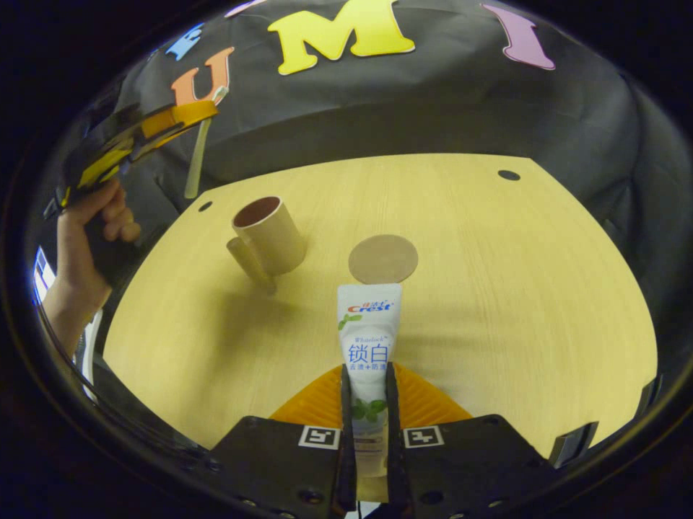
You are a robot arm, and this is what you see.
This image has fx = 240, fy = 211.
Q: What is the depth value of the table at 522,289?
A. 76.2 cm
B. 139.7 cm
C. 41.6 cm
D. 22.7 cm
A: D
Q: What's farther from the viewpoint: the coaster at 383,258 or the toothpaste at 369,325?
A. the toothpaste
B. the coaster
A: B
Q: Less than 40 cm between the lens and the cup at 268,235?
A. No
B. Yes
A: B
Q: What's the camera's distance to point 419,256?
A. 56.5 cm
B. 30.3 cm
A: B
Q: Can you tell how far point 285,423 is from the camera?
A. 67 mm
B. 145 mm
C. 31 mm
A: A
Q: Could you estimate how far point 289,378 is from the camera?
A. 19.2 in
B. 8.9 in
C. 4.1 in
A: B
